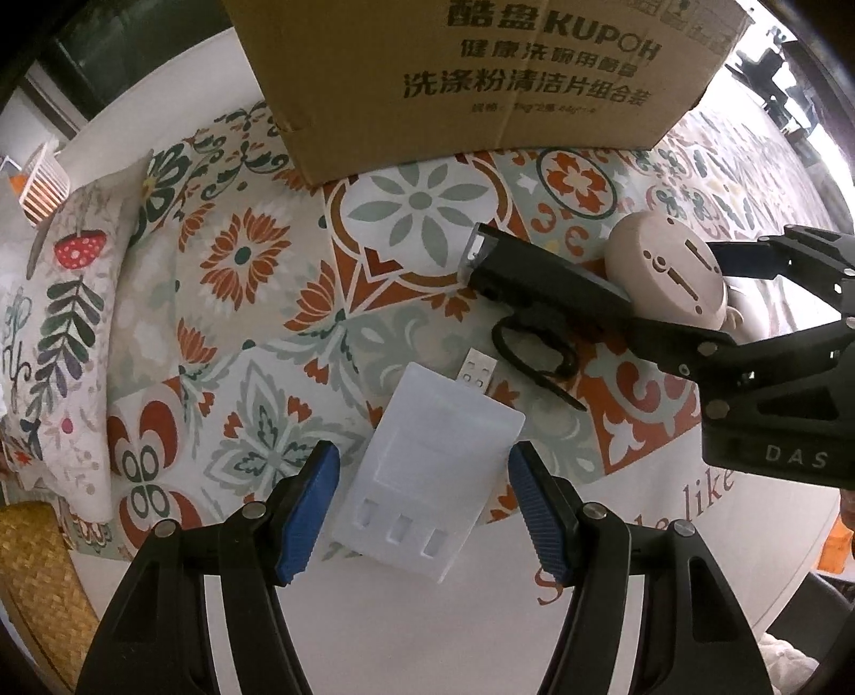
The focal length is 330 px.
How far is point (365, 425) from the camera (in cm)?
13.0
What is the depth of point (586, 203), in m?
0.148
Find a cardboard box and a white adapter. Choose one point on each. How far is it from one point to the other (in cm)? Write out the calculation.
Cardboard box: at (366, 85), depth: about 8.9 cm
White adapter: at (434, 459), depth: about 11.3 cm
Difference across the image: about 14.0 cm
Depth difference = 11.3 - 8.9 = 2.4 cm
Straight-line distance = sqrt(difference across the image^2 + depth difference^2) = sqrt(14.0^2 + 2.4^2) = 14.2 cm
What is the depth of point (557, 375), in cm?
12.7
